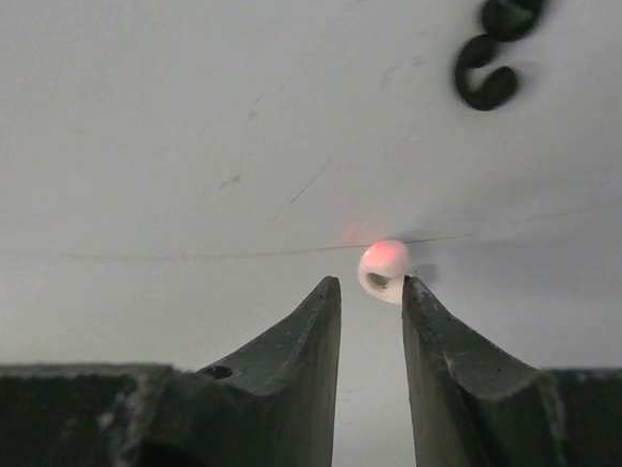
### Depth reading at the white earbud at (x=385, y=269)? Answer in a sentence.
The estimated depth of the white earbud at (x=385, y=269) from the camera is 18.7 centimetres.

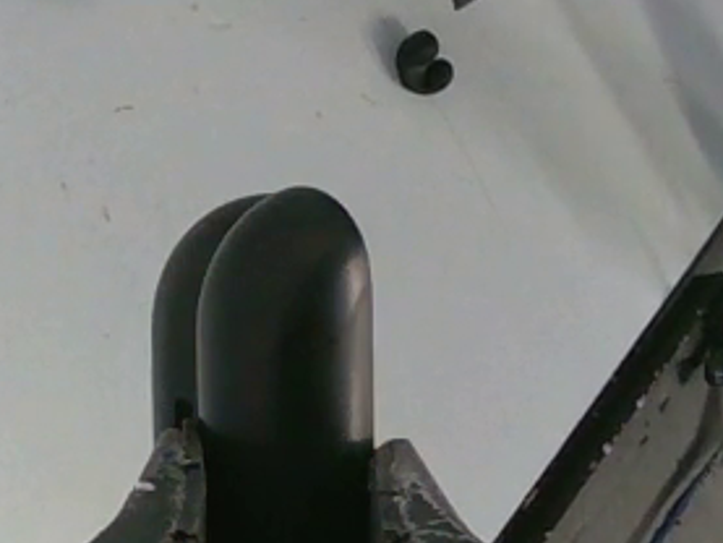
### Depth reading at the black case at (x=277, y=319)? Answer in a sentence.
The estimated depth of the black case at (x=277, y=319) from the camera is 13.6 centimetres.

